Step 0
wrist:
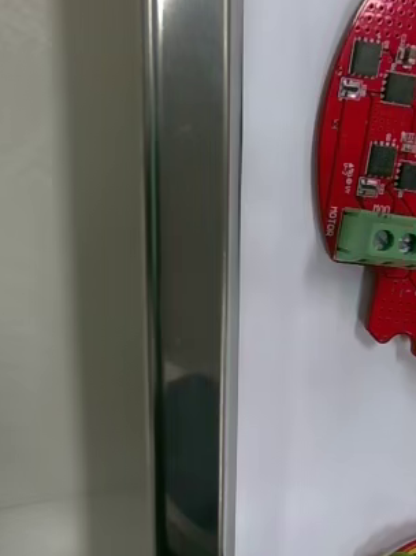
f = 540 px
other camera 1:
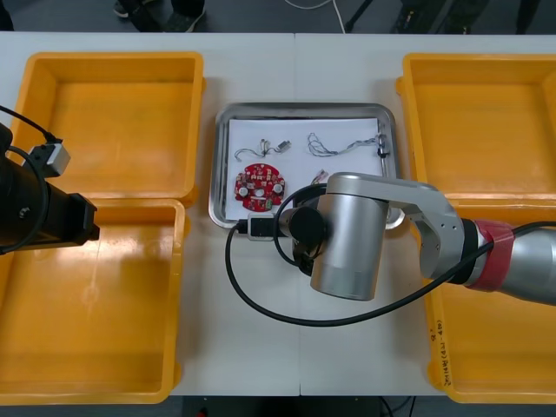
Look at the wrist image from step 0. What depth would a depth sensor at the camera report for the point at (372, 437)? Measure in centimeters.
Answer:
15.8 cm
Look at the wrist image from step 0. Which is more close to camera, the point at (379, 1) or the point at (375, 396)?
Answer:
the point at (379, 1)
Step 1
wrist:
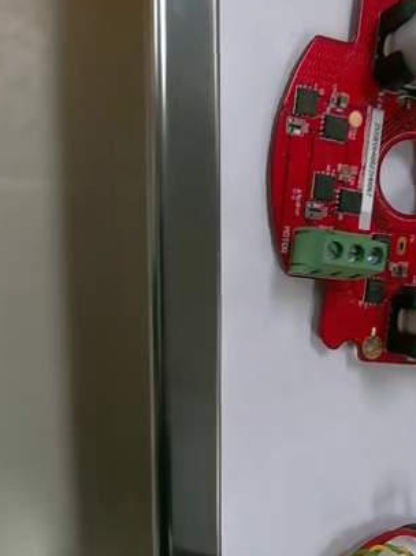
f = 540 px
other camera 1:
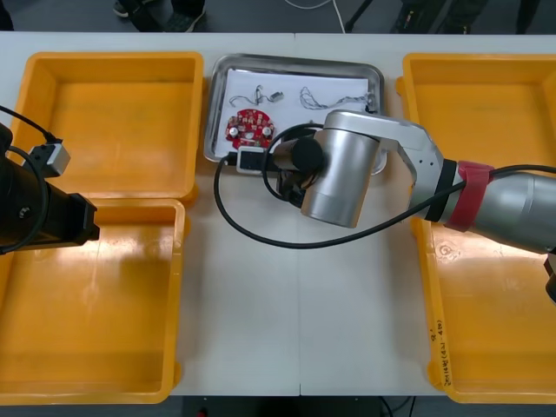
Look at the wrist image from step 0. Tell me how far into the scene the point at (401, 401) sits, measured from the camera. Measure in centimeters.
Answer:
15.8 cm
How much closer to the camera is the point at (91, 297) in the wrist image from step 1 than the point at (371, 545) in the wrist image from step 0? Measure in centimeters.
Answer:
5.1 cm
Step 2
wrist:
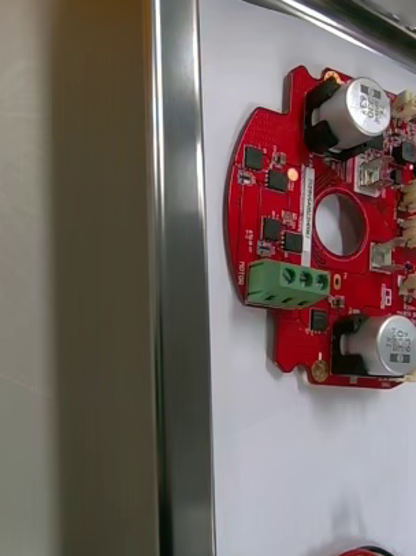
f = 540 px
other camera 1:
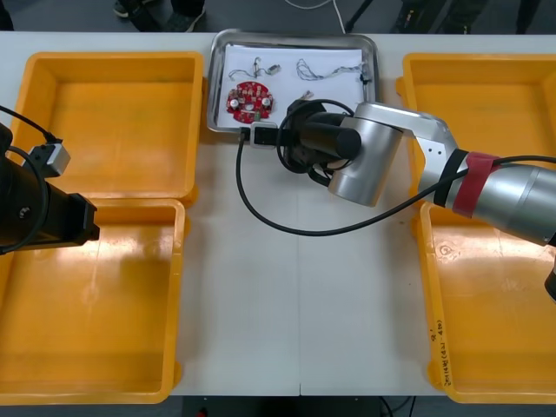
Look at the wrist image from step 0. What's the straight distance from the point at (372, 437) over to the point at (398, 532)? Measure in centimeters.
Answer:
3.7 cm
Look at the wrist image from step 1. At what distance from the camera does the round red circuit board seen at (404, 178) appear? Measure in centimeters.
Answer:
15.9 cm
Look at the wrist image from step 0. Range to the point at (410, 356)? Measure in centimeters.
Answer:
15.6 cm
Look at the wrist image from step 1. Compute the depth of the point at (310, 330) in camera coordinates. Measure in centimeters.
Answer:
15.1 cm
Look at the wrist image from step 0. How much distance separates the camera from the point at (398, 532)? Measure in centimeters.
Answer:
16.7 cm
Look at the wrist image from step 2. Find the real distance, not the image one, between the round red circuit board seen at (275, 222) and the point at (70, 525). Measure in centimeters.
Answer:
9.1 cm
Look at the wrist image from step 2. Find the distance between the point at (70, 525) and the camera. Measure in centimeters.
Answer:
11.0 cm
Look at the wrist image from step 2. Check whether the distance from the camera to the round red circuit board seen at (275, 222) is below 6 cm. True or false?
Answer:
false
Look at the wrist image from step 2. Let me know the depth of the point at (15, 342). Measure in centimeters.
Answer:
10.8 cm
